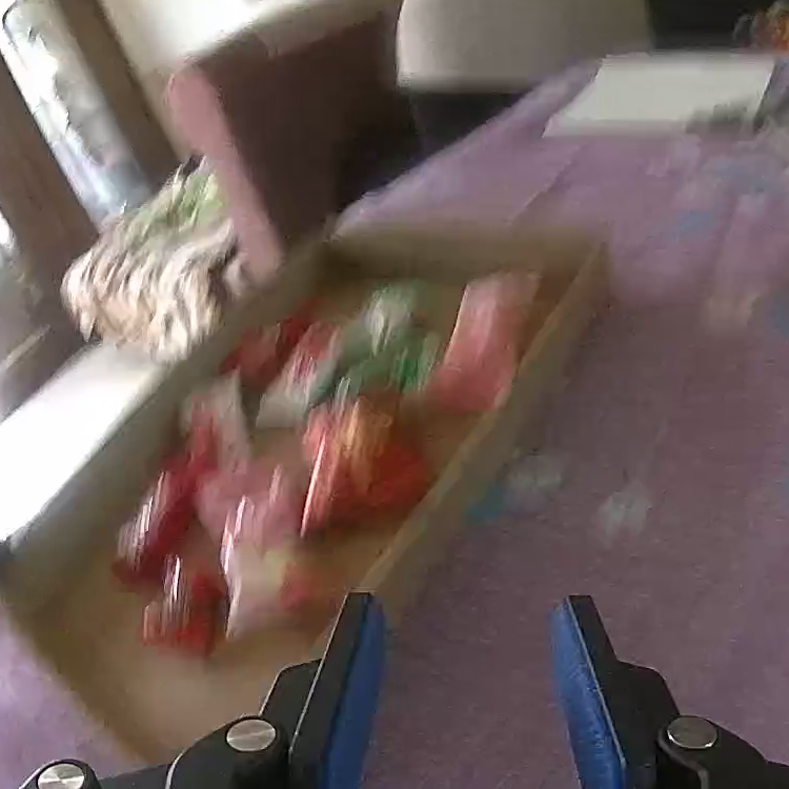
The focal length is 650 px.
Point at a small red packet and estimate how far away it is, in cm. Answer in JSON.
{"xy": [370, 472], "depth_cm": 25.9}
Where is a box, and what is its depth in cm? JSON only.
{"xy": [155, 701], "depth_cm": 22.7}
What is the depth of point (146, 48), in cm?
253.8
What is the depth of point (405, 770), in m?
0.184
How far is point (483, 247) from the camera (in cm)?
34.6
